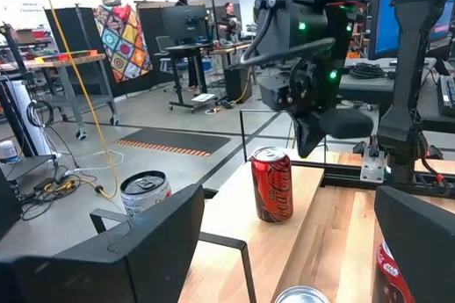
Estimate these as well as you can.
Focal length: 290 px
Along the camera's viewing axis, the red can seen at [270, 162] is 0.448 m out.
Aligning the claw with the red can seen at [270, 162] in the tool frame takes 0.001 m left and 0.119 m down.
